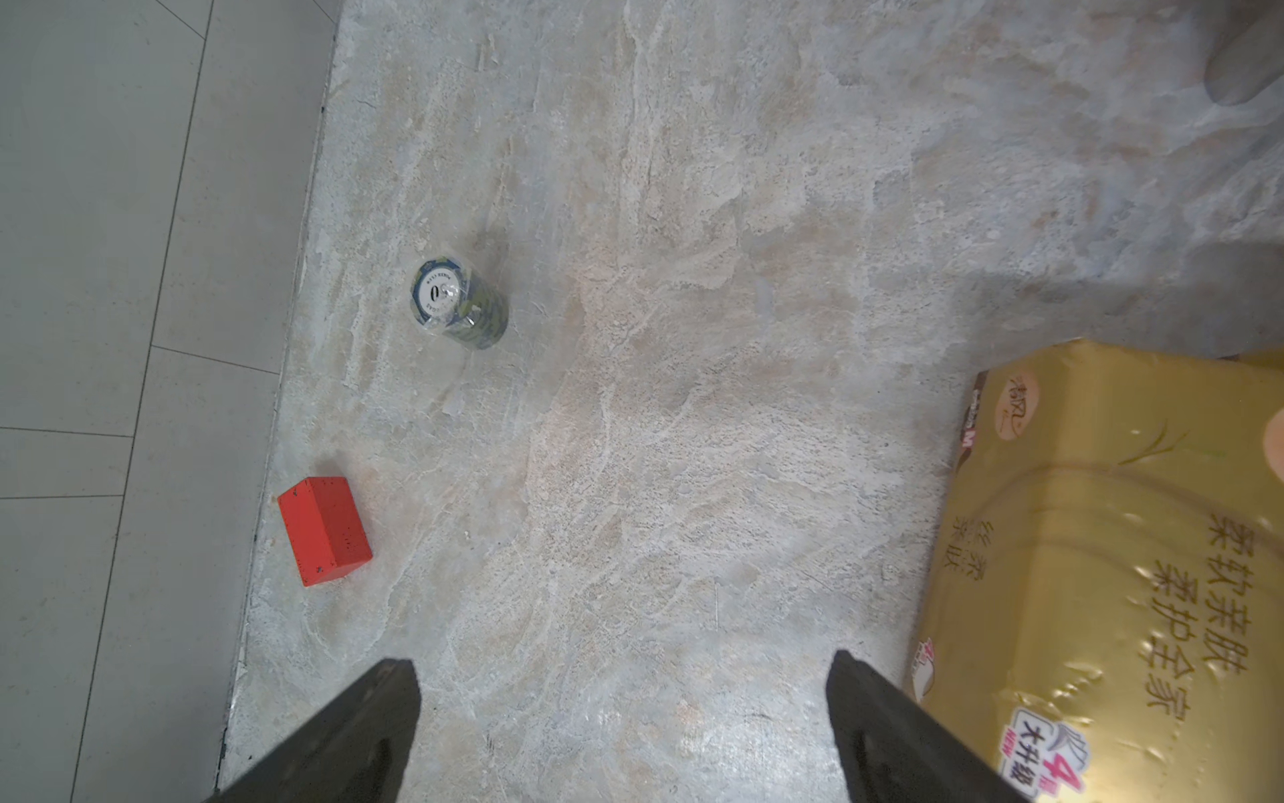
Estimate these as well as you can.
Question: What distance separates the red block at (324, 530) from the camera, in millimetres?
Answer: 273 mm.

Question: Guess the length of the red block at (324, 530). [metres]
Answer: 0.062 m.

